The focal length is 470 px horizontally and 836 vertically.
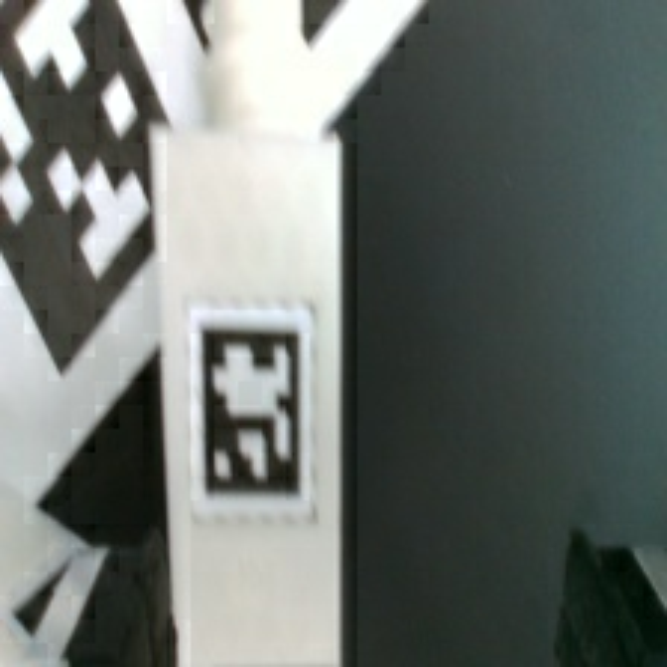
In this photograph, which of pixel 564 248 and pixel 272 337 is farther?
pixel 564 248

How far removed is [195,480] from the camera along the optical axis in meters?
0.097

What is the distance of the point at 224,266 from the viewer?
93mm

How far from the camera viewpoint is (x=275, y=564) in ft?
0.327

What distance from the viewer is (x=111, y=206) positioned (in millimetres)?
122

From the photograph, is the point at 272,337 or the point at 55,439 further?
the point at 55,439

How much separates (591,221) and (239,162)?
0.310 ft

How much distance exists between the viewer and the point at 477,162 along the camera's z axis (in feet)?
0.408

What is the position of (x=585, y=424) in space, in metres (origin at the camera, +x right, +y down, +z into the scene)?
(0.070, 0.015, 0.134)

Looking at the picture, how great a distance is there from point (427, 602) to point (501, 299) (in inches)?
2.14

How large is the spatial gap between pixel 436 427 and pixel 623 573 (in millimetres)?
64

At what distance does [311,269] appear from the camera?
0.093 metres

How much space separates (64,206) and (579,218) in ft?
0.444

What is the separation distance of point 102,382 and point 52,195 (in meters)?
0.030

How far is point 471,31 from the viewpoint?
0.394 ft

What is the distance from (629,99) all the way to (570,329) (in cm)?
3.7

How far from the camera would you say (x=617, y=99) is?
12.4cm

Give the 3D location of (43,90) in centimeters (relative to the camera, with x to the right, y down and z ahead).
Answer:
(-7.4, -3.3, 11.8)

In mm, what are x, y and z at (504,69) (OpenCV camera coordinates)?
(43, -37, 122)

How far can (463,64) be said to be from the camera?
121 mm

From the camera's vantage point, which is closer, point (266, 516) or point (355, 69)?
point (266, 516)
